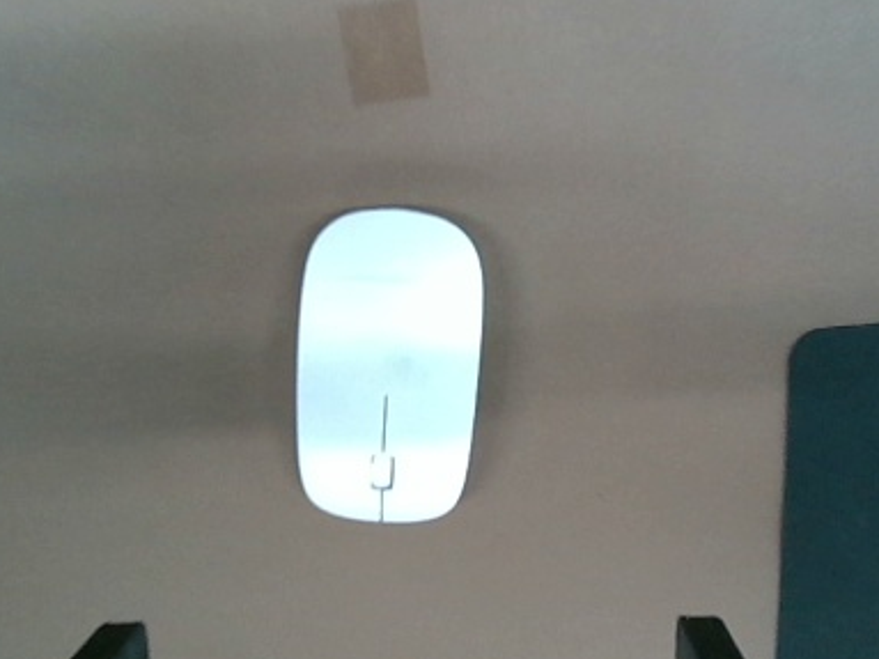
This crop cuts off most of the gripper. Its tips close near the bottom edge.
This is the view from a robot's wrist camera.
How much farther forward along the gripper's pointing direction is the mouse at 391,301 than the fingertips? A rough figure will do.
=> 13 centimeters along the approach axis.
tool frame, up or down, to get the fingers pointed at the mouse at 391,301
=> Move up.
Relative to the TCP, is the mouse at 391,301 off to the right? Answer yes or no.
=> no
